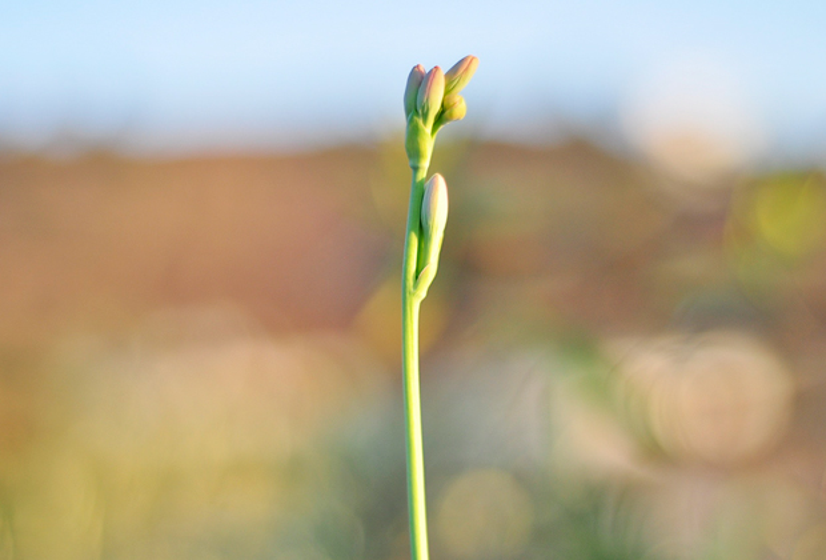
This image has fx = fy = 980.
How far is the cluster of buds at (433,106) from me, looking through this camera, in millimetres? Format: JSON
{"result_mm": 212}
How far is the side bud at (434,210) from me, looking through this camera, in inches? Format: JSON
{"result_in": 7.6}
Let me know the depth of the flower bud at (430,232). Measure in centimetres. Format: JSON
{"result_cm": 19.4}
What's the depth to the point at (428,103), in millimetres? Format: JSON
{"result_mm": 211}
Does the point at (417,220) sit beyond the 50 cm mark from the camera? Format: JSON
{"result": false}
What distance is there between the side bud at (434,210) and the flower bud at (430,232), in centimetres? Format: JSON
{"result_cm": 0.5}
